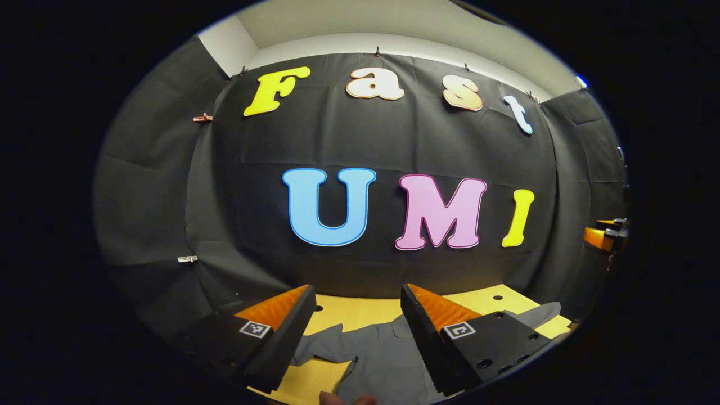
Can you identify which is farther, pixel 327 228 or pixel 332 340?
pixel 327 228

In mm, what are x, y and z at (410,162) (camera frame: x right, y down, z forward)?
(180, -174, 595)

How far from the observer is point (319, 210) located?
2.059ft

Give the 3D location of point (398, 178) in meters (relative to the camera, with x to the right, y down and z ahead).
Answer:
(0.135, -0.110, 0.605)

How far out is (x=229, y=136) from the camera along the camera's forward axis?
0.589 m

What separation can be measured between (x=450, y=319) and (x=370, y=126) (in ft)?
2.155

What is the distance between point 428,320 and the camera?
7.9 cm

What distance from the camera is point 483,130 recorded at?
1.774 ft

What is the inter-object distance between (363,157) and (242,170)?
0.493 m

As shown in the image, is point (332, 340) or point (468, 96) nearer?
point (332, 340)

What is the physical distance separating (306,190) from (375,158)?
27.3cm

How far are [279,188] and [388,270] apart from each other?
1.813 ft

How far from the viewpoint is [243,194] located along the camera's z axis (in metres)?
0.621

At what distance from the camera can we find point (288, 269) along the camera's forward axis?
2.259 feet

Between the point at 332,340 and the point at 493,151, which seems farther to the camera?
the point at 493,151

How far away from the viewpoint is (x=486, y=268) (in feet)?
2.082

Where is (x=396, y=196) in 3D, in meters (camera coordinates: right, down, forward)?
(0.130, -0.042, 0.613)

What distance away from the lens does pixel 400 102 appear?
0.576 meters

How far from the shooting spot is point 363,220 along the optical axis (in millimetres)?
629

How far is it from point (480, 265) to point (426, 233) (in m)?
0.350

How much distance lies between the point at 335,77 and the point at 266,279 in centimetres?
107.8
